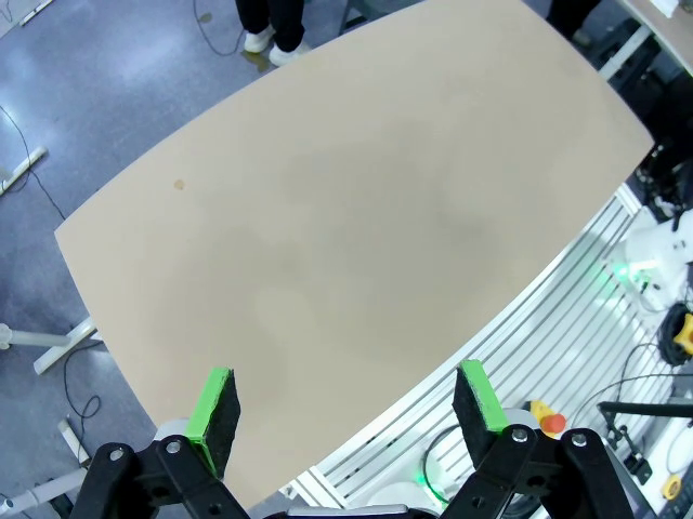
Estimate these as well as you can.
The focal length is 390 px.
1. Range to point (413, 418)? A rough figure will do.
The range from the camera to point (413, 418) is 69 centimetres.
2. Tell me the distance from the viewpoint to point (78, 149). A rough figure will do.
The z-distance from the camera to point (78, 149) is 157 centimetres.
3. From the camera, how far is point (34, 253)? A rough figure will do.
Point (34, 253) is at a depth of 145 centimetres.
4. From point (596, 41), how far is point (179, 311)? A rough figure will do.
distance from point (596, 41) to point (179, 311) is roughly 282 centimetres
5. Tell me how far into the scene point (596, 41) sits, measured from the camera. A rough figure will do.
From where the picture was taken, point (596, 41) is about 192 centimetres away.
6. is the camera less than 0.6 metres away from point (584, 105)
no
